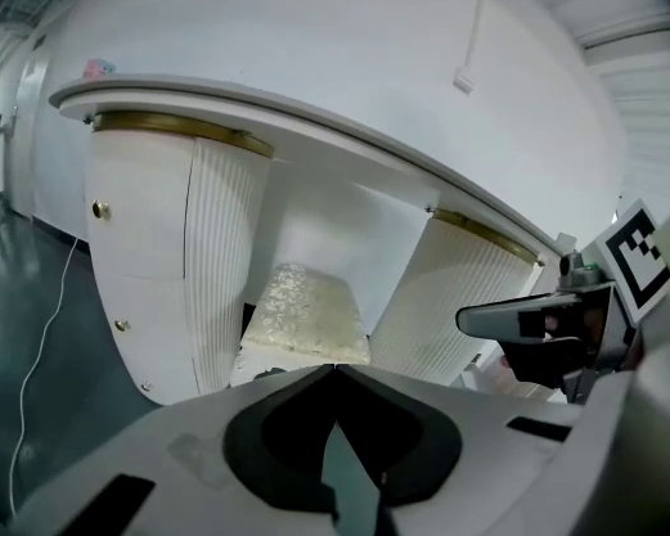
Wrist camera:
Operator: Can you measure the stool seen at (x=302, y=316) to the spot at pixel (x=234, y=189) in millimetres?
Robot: 273 millimetres
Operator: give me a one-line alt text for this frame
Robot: Wrist camera view of a white dressing table with gold trim and a cushioned stool tucked beneath it.
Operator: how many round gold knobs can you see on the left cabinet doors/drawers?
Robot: two
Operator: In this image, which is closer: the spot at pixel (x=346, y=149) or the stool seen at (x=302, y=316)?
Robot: the spot at pixel (x=346, y=149)
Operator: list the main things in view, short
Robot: white desk, cushioned stool, gripper, black-and-white marker, white cable, wall, floor
